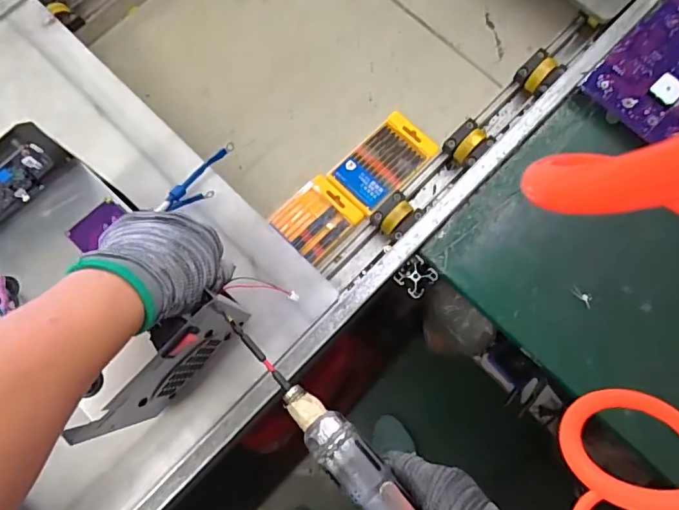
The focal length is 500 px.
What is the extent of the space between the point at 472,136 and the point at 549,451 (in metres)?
0.825

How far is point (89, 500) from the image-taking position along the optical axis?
534 mm

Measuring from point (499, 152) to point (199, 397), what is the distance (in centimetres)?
45.8

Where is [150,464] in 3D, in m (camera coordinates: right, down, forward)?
(-0.205, 0.227, 0.538)

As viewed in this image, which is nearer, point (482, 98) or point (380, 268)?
point (380, 268)

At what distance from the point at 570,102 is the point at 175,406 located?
1.973ft

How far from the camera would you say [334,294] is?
0.583 metres

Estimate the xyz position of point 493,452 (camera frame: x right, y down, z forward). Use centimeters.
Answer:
(36.8, 47.1, 118.5)

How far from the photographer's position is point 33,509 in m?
0.521

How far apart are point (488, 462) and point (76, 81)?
3.749 feet

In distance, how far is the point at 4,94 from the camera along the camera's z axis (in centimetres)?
64.9

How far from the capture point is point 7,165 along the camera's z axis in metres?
0.426

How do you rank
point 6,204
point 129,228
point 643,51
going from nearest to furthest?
point 129,228 → point 6,204 → point 643,51

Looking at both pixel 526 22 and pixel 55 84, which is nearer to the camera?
pixel 55 84

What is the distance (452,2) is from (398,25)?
0.295ft

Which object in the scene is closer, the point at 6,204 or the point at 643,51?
the point at 6,204

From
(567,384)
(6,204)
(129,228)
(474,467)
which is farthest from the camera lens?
(474,467)

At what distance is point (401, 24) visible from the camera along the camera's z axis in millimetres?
765

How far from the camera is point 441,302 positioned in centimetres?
94.0

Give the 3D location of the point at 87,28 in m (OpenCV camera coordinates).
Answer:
(-0.379, -0.339, 0.745)

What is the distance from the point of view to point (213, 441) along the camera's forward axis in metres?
0.539

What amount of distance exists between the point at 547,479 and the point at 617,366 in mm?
686

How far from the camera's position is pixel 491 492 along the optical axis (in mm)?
1176
